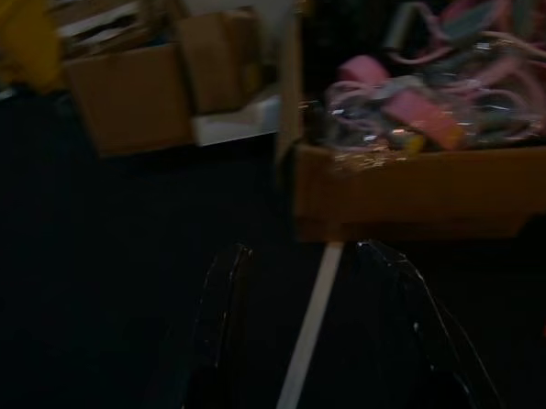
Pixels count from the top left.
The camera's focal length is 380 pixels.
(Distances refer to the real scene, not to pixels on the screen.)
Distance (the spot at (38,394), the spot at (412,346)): 922 mm
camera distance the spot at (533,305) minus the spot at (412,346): 660 mm
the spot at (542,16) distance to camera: 642 mm
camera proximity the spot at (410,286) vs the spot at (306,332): the spot at (410,286)
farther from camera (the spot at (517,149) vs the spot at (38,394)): the spot at (38,394)
